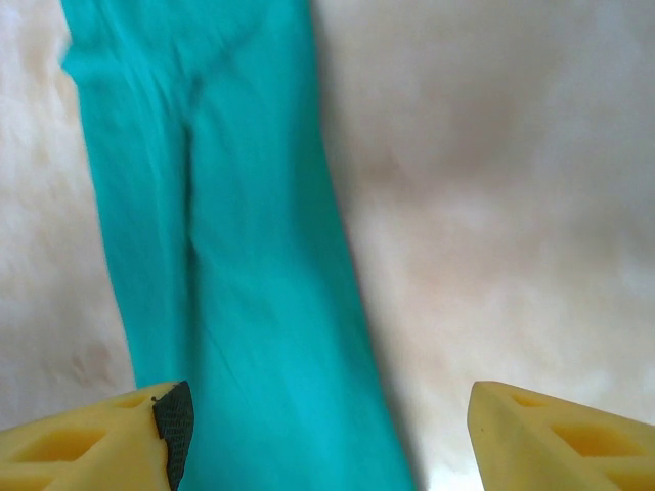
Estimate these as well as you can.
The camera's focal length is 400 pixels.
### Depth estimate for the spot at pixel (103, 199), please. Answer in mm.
235

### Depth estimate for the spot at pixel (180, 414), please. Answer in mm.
89

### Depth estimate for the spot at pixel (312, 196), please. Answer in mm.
175

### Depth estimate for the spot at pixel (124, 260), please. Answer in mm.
231

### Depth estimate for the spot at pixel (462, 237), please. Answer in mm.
150

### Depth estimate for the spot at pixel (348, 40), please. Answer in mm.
169

